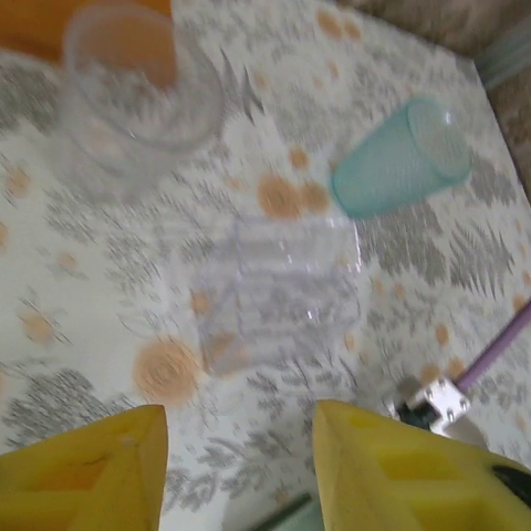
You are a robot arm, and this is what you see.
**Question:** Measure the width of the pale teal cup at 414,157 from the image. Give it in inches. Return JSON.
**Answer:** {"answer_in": 2.6}

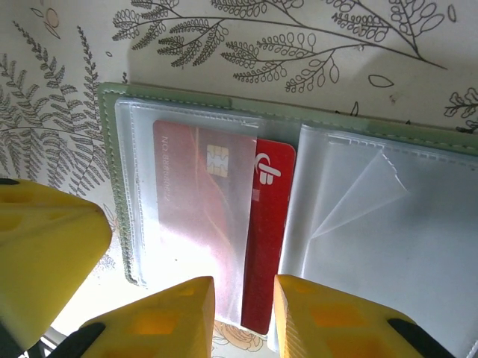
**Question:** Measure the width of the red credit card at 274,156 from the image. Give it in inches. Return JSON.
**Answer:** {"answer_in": 0.5}

